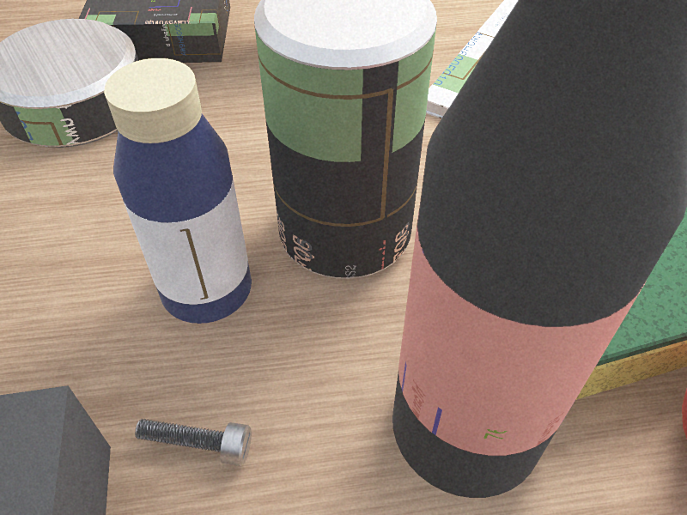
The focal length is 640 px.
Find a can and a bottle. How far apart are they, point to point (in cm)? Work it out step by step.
Can: pixel (345, 125), depth ≈ 22.9 cm
Bottle: pixel (178, 190), depth ≈ 22.7 cm
Gap in the image plane ≈ 6.4 cm
Depth gap = 22.9 − 22.7 = 0.2 cm
Distance = √(gap in the image plane² + depth gap²) = √(6.4² + 0.2²) = 6.4 cm
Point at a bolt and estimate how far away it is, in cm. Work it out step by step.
Pixel: (200, 438)
Edge pixels: (135, 427), (249, 446)
Size in pixels = √((249 − 135)² + (446 − 427)²) = 116 px
Actual size ≈ 4.4 cm
Distance = focal length × actual size / size in pixels = 640 × 4.4 / 116 = 24.3 cm
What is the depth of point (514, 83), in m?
0.122
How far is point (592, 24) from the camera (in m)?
0.108
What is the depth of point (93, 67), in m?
0.354
